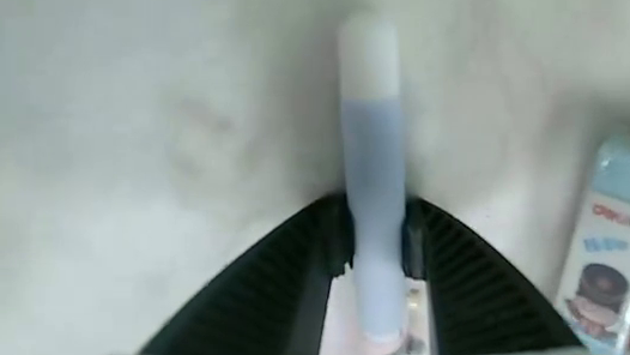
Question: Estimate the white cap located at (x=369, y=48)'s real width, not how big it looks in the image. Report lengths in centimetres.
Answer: 1.3 centimeters.

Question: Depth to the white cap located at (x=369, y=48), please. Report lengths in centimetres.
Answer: 12.1 centimeters.

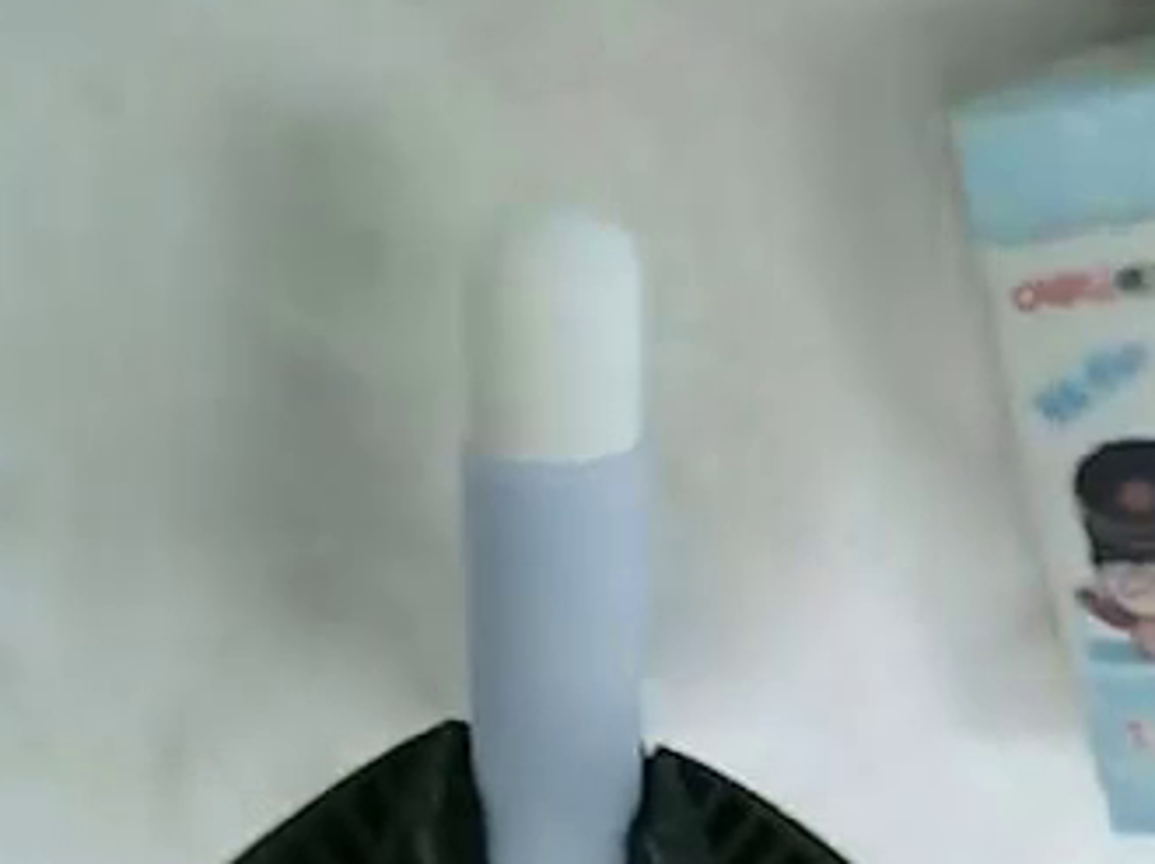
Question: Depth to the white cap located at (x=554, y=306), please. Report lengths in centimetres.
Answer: 12.2 centimeters.

